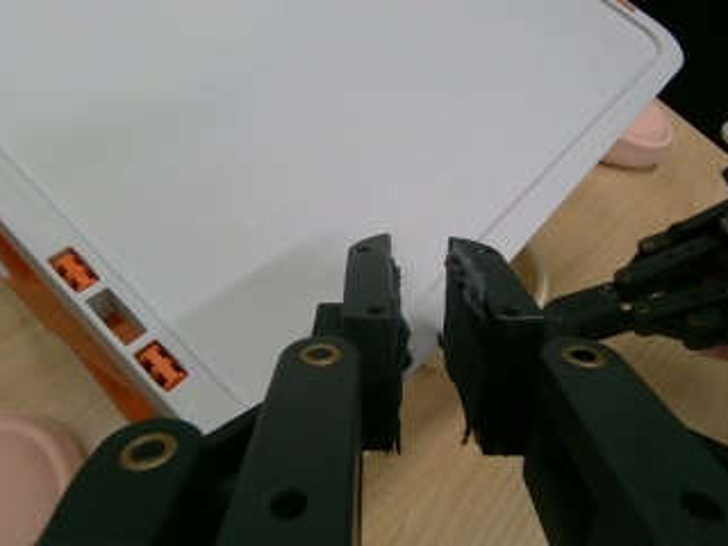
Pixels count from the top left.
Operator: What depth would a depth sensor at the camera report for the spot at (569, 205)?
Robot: Depth: 396 mm.
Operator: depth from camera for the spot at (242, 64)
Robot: 140 mm or so.
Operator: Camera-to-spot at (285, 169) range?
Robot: Estimated at 127 mm.
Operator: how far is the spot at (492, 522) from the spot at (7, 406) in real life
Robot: Roughly 247 mm in a straight line.
